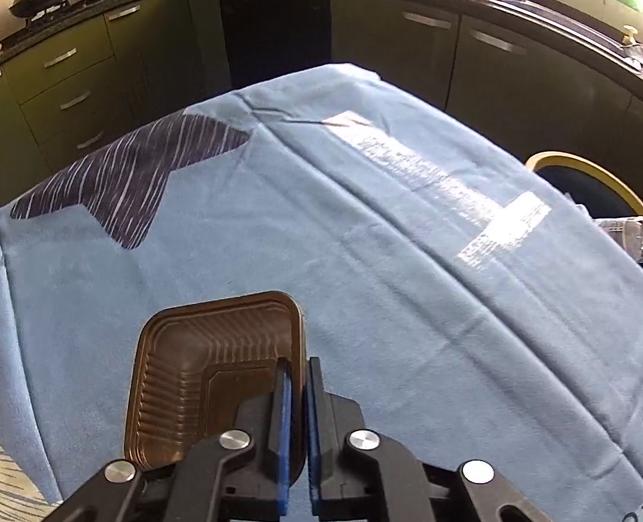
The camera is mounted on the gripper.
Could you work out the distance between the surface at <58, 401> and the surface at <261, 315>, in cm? 14.6 centimeters or so.
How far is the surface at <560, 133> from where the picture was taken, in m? Roughly 0.624 meters from the viewpoint.
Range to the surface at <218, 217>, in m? Estimated at 0.250 meters.
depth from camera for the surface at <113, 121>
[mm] The depth is 1385 millimeters.
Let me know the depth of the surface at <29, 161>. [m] Roughly 1.156 meters.
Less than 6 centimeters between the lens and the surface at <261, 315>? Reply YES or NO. NO
